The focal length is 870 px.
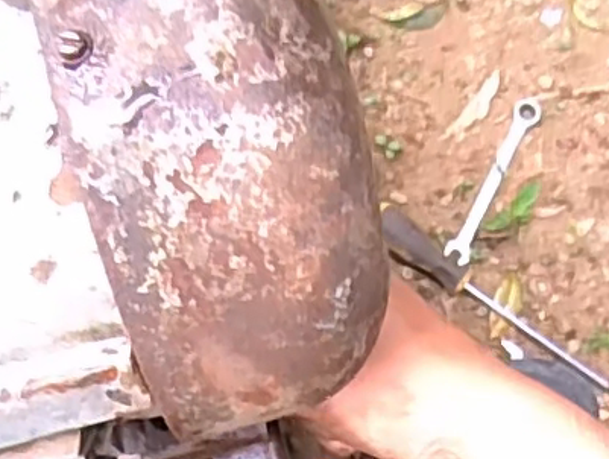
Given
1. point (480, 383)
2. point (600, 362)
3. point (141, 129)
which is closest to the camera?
point (141, 129)

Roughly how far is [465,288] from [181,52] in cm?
52.9

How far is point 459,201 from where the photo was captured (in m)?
0.724

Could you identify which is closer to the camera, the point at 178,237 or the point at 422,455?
the point at 178,237

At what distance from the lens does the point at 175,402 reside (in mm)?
228

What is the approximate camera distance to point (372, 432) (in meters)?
0.337

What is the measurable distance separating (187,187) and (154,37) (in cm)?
3.5

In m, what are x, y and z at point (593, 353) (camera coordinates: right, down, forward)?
(0.228, 0.098, 0.697)

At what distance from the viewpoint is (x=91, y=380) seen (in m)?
0.218

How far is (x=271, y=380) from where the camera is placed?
0.234m

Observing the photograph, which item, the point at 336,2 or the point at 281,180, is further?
the point at 336,2

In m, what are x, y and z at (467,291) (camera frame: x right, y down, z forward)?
(0.130, 0.049, 0.701)

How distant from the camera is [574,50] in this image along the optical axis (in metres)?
0.749

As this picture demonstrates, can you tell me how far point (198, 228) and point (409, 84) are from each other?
0.564m

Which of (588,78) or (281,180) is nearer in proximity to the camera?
(281,180)

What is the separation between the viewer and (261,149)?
0.204 m

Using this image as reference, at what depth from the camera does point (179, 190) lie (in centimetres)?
20.2

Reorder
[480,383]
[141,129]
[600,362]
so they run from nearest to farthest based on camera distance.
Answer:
[141,129]
[480,383]
[600,362]

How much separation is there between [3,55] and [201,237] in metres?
0.066

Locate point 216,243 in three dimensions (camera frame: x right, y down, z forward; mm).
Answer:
(-21, 3, 205)

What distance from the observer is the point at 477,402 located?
330 millimetres

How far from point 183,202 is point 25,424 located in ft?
0.246

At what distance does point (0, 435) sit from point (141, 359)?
0.045 m
